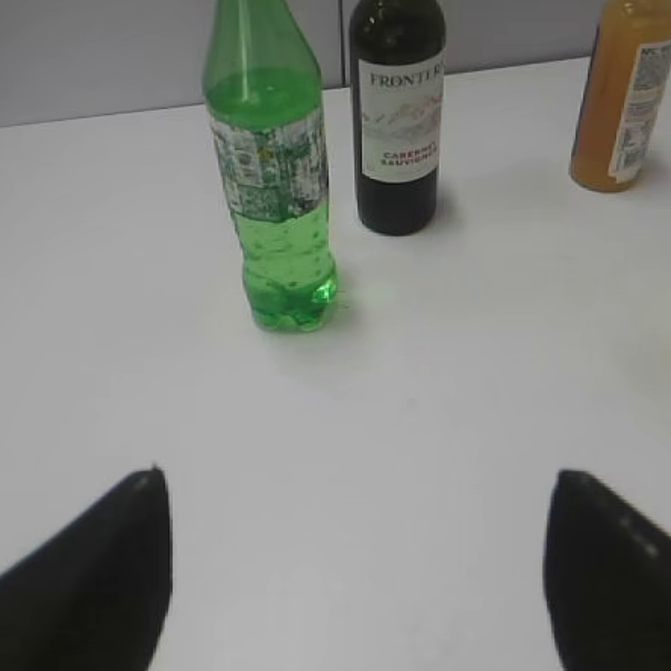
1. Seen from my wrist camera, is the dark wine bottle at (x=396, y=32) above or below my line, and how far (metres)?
up by 0.082 m
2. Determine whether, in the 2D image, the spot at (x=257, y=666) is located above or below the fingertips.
below
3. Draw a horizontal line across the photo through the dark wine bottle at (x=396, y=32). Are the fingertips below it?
yes
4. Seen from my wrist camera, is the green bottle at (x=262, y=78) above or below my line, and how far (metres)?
up by 0.060 m
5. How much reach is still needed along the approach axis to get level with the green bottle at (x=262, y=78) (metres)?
0.285 m
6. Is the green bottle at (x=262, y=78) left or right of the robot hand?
left
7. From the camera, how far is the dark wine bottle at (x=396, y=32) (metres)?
0.439 m
